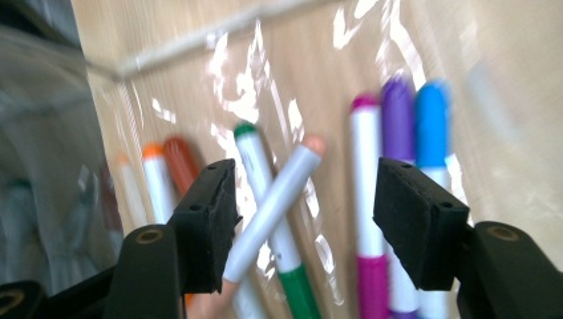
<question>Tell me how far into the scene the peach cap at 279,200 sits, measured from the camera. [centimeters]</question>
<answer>About 15.8 centimeters</answer>
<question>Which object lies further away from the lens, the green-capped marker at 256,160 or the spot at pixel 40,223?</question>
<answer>The spot at pixel 40,223</answer>
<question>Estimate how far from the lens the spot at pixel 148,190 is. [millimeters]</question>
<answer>About 191 millimeters</answer>
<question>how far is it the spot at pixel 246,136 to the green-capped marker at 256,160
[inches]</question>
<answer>About 0.6 inches</answer>
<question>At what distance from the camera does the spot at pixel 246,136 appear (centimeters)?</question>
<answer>About 16.9 centimeters</answer>
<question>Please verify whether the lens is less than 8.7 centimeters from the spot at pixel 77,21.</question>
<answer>No</answer>
